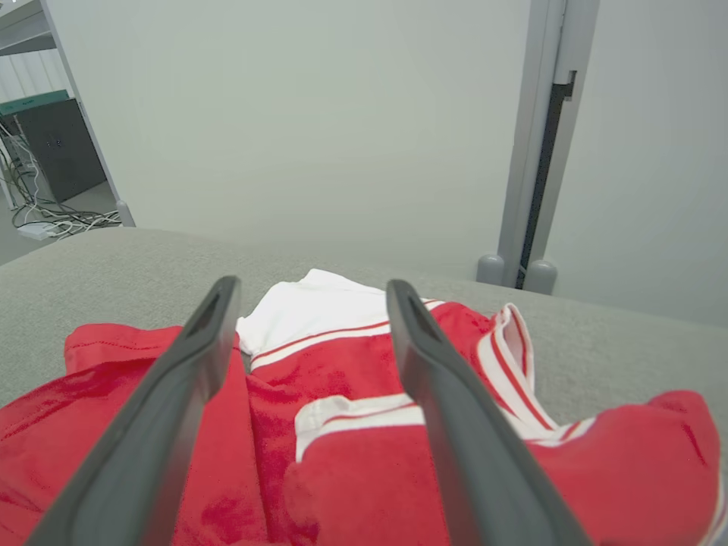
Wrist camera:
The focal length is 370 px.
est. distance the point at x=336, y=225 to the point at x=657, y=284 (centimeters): 49.1
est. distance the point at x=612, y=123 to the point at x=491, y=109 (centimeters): 14.1
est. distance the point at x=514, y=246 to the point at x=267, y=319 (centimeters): 44.7
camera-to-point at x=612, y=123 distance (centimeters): 47.9
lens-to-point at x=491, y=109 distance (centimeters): 51.7
